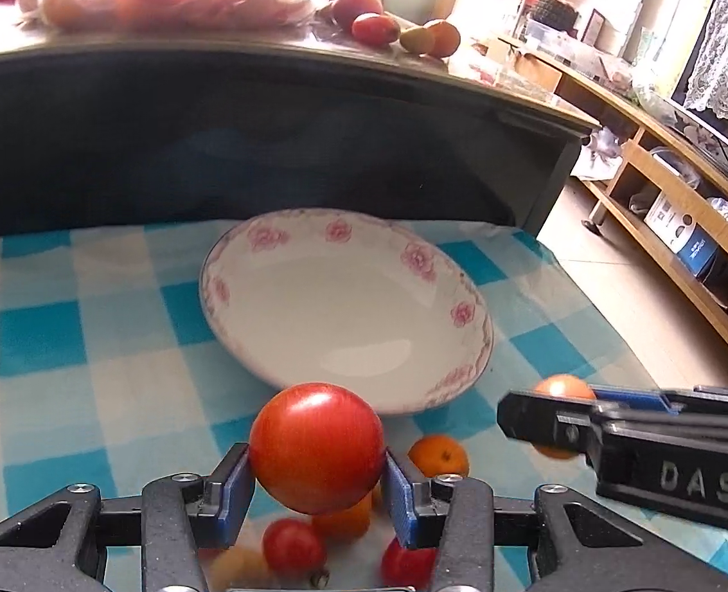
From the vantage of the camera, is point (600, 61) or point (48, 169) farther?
point (600, 61)

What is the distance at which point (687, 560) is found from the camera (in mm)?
59

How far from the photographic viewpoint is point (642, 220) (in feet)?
3.897

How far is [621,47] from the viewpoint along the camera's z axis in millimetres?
1441

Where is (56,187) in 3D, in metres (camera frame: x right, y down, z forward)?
(-0.211, -0.082, 0.280)

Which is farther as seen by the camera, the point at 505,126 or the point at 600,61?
the point at 600,61

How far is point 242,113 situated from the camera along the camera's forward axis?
0.303 metres

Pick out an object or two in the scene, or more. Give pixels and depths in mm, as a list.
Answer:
- large red tomato [317,447]: 123 mm
- white flowered plate [473,313]: 310 mm

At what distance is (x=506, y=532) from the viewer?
0.094 meters

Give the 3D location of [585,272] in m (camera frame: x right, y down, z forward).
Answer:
(0.544, -0.067, 1.095)

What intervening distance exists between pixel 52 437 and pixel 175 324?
4.09 inches

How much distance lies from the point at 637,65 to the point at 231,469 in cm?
176.6

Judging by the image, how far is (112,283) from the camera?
0.284 metres

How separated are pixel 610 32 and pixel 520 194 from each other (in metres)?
1.583

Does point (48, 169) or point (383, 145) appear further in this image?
point (383, 145)

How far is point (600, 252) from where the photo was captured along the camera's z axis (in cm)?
121.2

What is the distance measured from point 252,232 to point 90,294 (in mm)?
115

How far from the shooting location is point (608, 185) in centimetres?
128.8
